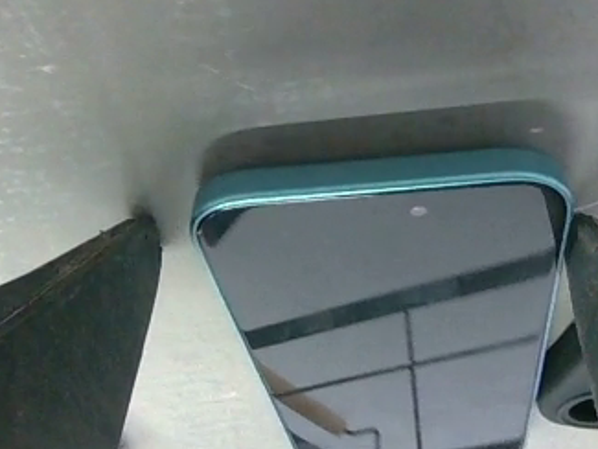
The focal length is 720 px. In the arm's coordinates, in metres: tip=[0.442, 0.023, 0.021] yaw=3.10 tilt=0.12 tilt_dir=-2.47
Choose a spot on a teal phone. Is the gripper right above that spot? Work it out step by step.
Teal phone: at (379, 311)
Going straight down, the gripper lands at: (356, 229)
Offset right in the image ~ 0.004 m
Offset up in the image ~ -0.023 m
Image right, in the arm's axes = (cos(yaw), sin(yaw)) = (cos(3.10), sin(3.10)) = (-0.999, 0.042)
Image up, in the arm's axes = (-sin(yaw), cos(yaw)) = (-0.042, -0.999)
Move = offset right * image right + offset up * image up = 0.004 * (-0.999, 0.042) + (-0.023) * (-0.042, -0.999) = (-0.003, 0.023) m
New position = tip + move = (0.442, 0.023) + (-0.003, 0.023) = (0.439, 0.046) m
Length of the move = sqrt((-0.003)**2 + 0.023**2) = 0.023 m
Lined up (within 0.02 m)? 0.023 >= 0.02, so no
